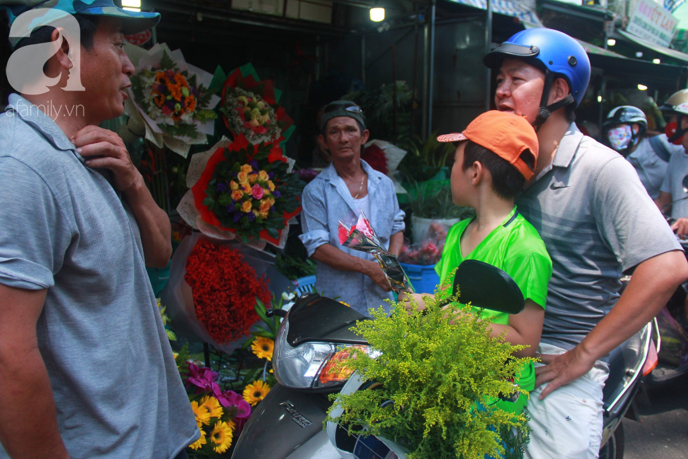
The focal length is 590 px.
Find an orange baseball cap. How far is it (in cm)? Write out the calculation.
Position in the image: (501, 138)
Opposite edges: (439, 135), (537, 150)
Span in the image = √((537 - 439)² + (150 - 135)²) = 99 px
True span ≈ 27.3 cm
Distance = focal length · true span / span in the image = 590 · 27.3 / 99 = 162.7 cm
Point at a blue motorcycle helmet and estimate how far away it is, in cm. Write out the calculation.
Position in the image: (548, 61)
Opposite edges: (509, 38), (585, 90)
Span in the image = √((585 - 509)² + (90 - 38)²) = 92 px
True span ≈ 28.1 cm
Distance = focal length · true span / span in the image = 590 · 28.1 / 92 = 180.2 cm
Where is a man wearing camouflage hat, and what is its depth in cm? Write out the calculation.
Position in the image: (344, 200)
Opposite edges: (341, 100), (359, 311)
Span in the image = √((359 - 341)² + (311 - 100)²) = 212 px
True span ≈ 97.2 cm
Distance = focal length · true span / span in the image = 590 · 97.2 / 212 = 270.5 cm
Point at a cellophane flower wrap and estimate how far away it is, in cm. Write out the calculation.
Position in the image: (242, 192)
Opposite edges: (187, 184), (298, 199)
Span in the image = √((298 - 187)² + (199 - 184)²) = 112 px
True span ≈ 49.9 cm
Distance = focal length · true span / span in the image = 590 · 49.9 / 112 = 262.9 cm
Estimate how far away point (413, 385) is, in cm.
116.9
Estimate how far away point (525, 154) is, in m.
1.63
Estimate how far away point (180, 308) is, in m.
2.44
